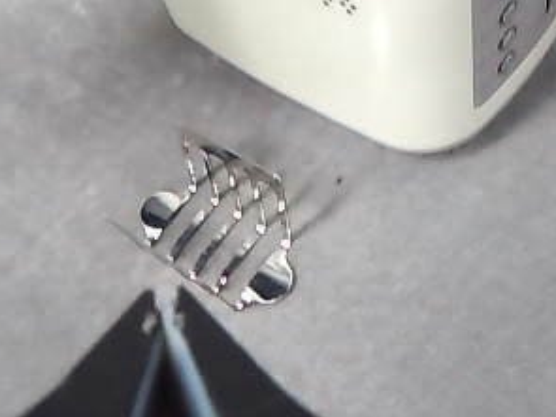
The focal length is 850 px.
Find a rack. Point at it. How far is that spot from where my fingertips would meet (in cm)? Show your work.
Where the fingertips would meet: at (172, 350), depth ~ 12.3 cm
Rack: at (221, 225), depth ~ 53.2 cm
Forward = object depth - fingertip depth = 53.2 - 12.3 = 40.9 cm
Right of the fingertips ~ 3.4 cm
Down from the fingertips ~ 2.0 cm
Total distance = sqrt(forward**2 + right**2 + down**2) = sqrt(40.9**2 + 3.4**2 + 2.0**2) = 41.1 cm
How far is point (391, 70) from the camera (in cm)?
43.3
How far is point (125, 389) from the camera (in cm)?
9.6
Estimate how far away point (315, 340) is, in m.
0.476
